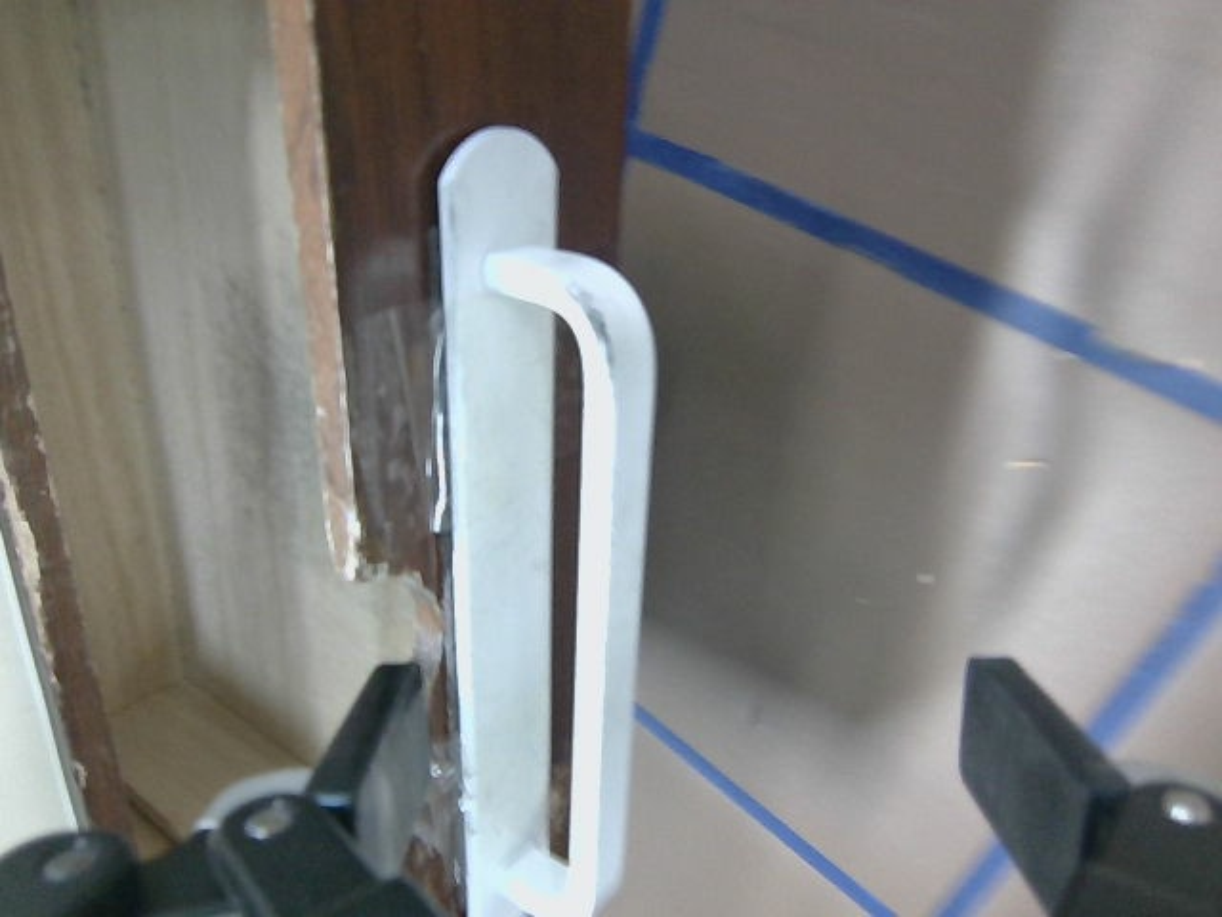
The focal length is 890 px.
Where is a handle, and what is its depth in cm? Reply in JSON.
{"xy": [506, 276], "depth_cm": 15.7}
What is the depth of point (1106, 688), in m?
0.272
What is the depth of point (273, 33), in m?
0.131
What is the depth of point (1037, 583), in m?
0.276
